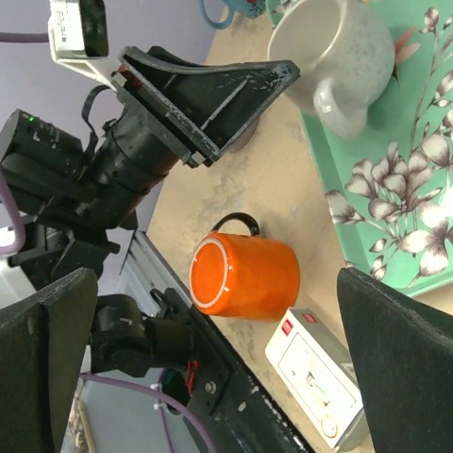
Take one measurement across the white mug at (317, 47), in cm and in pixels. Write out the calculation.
True size ≈ 10.8 cm
Edges: (279, 23), (382, 90)
Size in the image = sqrt((382 - 279)^2 + (90 - 23)^2) = 123 px
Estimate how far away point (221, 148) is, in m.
0.297
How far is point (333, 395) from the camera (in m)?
0.322
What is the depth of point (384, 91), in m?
0.366
